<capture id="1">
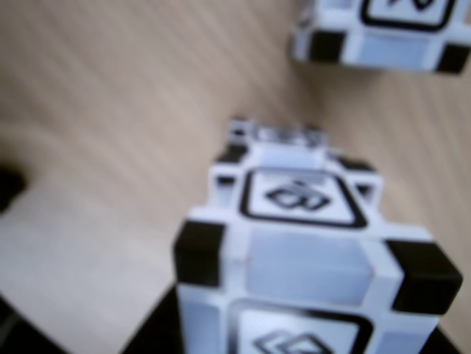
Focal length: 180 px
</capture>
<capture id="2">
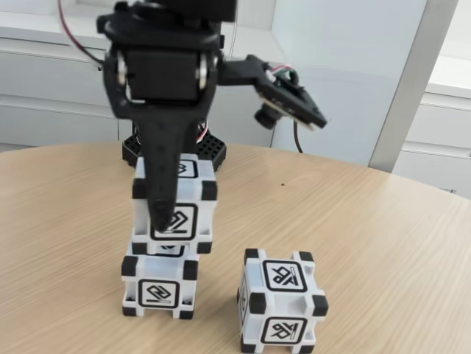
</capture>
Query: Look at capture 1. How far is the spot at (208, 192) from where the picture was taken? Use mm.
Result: 160mm
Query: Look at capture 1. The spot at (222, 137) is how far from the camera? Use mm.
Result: 141mm
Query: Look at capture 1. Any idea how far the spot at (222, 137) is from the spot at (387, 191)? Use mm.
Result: 153mm
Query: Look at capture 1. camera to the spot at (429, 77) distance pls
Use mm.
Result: 124mm
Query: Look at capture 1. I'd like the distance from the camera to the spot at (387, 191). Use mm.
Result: 160mm
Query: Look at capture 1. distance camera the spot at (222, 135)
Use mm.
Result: 141mm
